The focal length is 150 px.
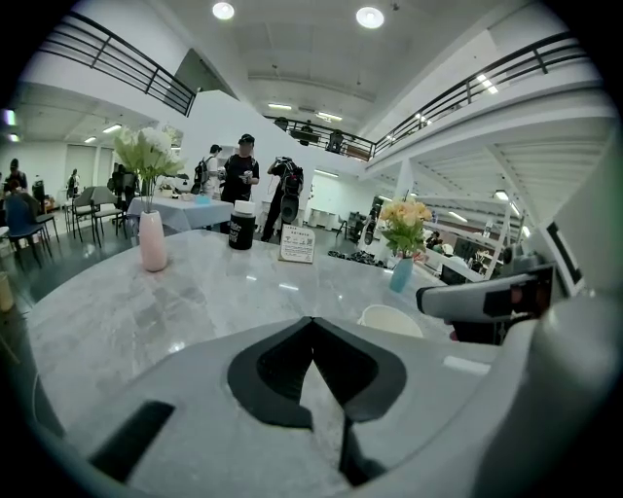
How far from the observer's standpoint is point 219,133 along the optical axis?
103.05 inches

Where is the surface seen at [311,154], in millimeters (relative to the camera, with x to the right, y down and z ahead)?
(-17, -2214, 3230)

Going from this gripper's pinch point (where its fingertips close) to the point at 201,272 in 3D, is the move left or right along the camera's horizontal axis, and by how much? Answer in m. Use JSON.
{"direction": "left", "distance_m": 0.263}

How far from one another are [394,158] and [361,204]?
2405 mm

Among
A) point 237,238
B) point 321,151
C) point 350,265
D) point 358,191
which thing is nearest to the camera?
point 237,238

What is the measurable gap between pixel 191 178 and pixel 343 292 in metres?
4.110

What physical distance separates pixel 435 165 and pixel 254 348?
427.5cm

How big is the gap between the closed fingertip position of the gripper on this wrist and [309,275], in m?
0.312

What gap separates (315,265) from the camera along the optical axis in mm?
507

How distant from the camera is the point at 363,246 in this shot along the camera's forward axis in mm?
4095

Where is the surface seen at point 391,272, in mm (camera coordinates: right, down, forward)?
(366, 126, 620)

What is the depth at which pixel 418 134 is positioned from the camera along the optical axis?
198.6 centimetres

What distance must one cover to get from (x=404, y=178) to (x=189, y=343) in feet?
11.501

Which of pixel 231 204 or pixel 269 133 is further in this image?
pixel 269 133

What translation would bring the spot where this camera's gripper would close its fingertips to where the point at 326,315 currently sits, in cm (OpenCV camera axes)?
(2.2, 8.7, 16.6)

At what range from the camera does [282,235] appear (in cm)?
46.8

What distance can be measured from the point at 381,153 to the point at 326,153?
173.3 cm

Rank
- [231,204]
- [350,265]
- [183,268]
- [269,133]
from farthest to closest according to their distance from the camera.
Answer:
[269,133] → [231,204] → [350,265] → [183,268]

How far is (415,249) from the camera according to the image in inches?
15.96

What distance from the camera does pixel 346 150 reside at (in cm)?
447.9

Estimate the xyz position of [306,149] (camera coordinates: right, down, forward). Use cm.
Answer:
(-13.4, -232.0, 317.6)

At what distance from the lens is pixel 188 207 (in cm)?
82.8

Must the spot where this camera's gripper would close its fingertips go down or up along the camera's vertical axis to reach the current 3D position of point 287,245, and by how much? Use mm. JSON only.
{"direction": "up", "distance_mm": 53}

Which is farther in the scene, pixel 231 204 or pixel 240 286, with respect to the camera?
pixel 231 204

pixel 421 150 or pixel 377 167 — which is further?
pixel 377 167

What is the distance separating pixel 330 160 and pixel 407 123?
2549 millimetres

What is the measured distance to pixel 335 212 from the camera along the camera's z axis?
17.322 ft
